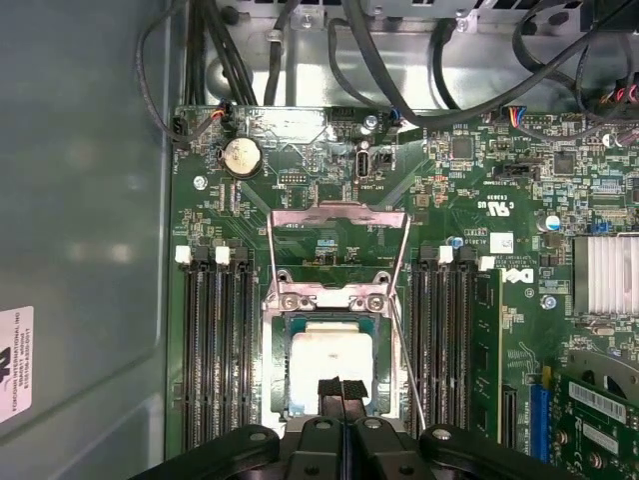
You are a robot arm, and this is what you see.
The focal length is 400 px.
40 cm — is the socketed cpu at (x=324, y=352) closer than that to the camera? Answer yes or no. yes
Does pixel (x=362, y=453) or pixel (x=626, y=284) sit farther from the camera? pixel (x=626, y=284)
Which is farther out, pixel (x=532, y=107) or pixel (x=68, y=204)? pixel (x=532, y=107)
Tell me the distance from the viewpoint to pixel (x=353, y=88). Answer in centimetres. ~24.0 cm
